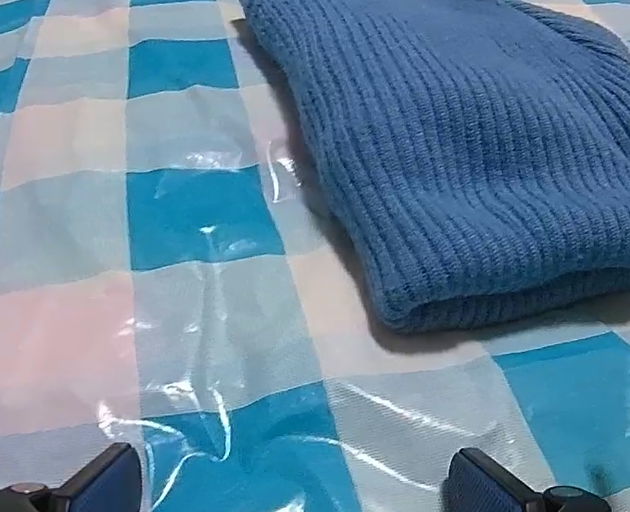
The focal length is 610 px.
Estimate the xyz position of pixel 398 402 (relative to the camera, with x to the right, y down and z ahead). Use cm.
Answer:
(2.5, 4.3, 17.4)

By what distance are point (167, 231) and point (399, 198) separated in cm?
8.5

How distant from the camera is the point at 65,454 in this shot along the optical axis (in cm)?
15.6

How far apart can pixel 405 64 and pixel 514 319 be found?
10.5cm

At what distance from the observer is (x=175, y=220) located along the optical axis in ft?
0.732

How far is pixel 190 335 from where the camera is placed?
0.615 feet

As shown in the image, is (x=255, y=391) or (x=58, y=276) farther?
(x=58, y=276)

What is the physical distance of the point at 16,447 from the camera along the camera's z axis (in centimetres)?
15.6

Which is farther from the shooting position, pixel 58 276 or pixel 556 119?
pixel 556 119

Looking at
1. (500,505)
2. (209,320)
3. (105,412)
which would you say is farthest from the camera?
(209,320)

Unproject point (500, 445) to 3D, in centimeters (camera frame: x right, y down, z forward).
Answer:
(5.5, 5.4, 16.6)

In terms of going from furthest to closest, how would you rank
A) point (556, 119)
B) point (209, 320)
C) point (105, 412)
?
point (556, 119) > point (209, 320) > point (105, 412)

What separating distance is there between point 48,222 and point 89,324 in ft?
0.181

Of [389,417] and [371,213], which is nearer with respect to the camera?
[389,417]

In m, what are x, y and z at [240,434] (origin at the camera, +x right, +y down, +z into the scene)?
(-0.021, 0.050, 0.165)

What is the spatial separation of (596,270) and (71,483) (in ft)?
0.596

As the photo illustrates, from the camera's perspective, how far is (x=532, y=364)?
18.8 cm

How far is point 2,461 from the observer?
0.152 meters

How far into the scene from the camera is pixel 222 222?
0.738 feet

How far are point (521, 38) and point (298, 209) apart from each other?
144 millimetres

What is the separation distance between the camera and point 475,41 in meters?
0.259

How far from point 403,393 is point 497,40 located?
0.593 ft

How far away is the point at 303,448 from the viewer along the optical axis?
163 mm
